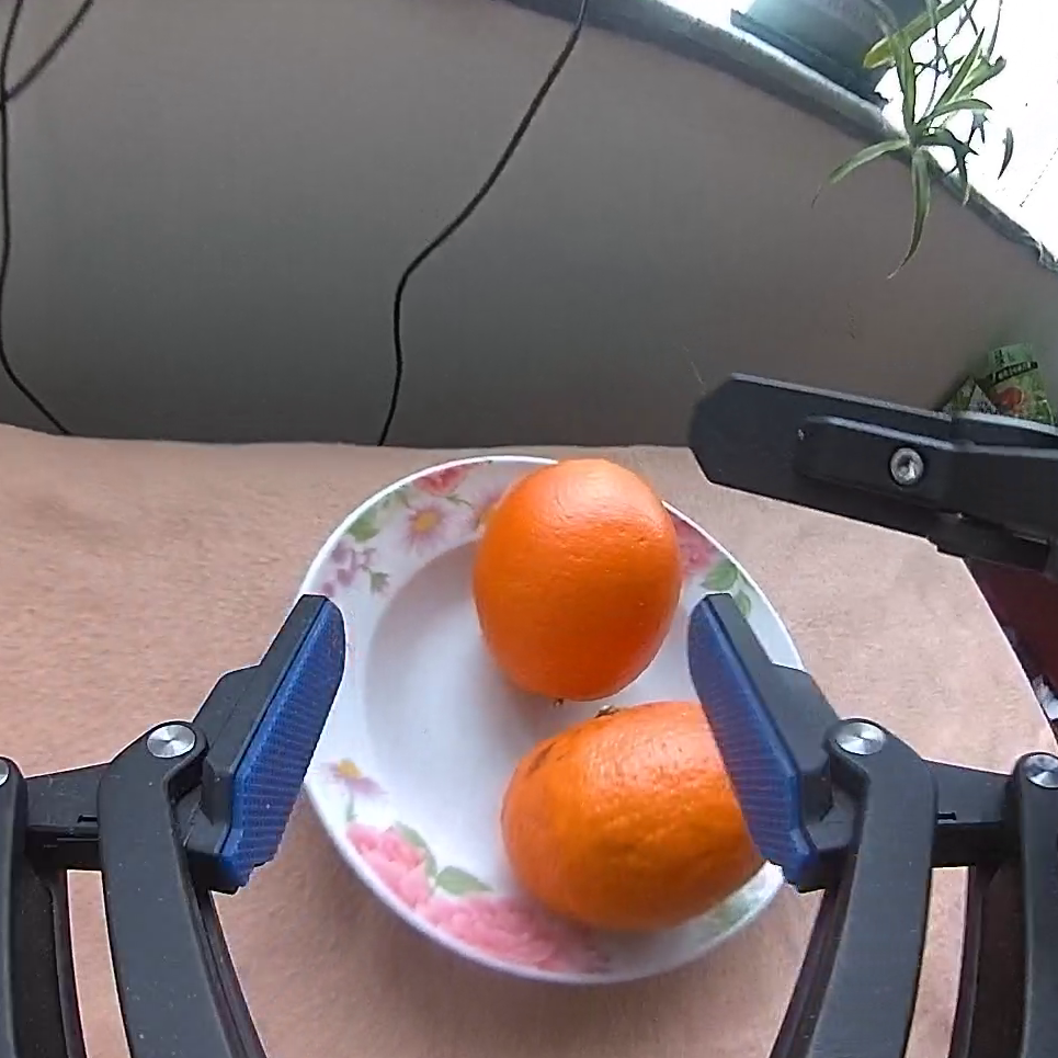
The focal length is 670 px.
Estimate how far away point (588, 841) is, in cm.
12.8
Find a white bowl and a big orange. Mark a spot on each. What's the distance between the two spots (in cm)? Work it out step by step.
White bowl: at (423, 740), depth ≈ 18.8 cm
Big orange: at (576, 587), depth ≈ 18.3 cm
Gap in the image plane ≈ 6.8 cm
Depth gap = 18.8 − 18.3 = 0.5 cm
Straight-line distance = √(gap in the image plane² + depth gap²) = √(6.8² + 0.5²) = 6.8 cm
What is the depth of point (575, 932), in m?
0.14
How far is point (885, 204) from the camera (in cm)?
45.3
